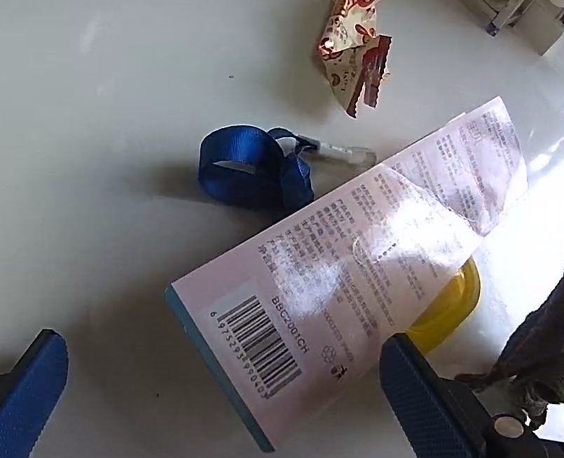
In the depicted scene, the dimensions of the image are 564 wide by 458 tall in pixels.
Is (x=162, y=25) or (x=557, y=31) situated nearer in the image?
(x=162, y=25)

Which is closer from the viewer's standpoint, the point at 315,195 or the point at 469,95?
the point at 315,195

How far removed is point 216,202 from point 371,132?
0.096 meters

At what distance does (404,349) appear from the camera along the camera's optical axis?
4.20 inches

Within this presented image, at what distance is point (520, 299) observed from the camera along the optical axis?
209mm

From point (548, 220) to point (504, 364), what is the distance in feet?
0.539

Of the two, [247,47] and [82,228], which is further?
[247,47]

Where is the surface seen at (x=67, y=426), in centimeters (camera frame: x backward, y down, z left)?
(-11.4, 6.4, 6.6)

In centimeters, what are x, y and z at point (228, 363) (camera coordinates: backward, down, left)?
(-10.1, 3.3, 1.3)

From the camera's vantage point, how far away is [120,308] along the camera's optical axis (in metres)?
0.136

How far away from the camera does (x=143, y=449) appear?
12.0 cm

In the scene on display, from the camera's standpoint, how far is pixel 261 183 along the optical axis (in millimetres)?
161

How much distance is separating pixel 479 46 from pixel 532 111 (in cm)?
7.1

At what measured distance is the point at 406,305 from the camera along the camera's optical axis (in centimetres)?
13.8

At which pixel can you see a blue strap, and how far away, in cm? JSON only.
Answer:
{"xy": [252, 171], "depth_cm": 15.8}

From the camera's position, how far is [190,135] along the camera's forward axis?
0.575 ft

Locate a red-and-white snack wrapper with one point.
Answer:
(354, 42)

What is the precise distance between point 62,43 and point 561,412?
1.074 feet

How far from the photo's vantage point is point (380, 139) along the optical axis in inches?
8.49
